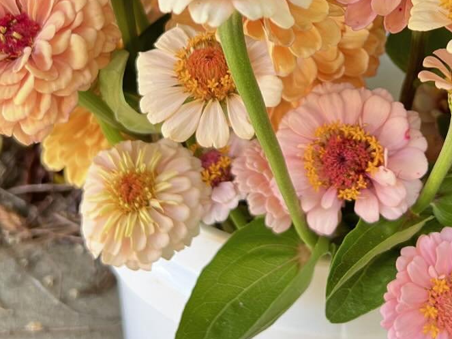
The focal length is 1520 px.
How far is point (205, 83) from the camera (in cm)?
79.7
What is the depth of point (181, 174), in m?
0.852
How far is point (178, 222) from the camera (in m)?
0.838
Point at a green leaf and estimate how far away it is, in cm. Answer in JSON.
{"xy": [238, 304], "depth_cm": 85.8}
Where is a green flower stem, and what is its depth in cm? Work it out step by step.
Location: (262, 120)
Endpoints: (228, 19), (309, 247)
Size in the image = sqrt((309 - 228)^2 + (247 - 19)^2) = 242 px
Actual size: about 12.2 cm
Depth = focal length * actual size / size in the image = 1520 * 12.2 / 242 = 76.6 cm
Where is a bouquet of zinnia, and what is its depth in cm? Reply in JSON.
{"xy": [290, 48], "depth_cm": 81.5}
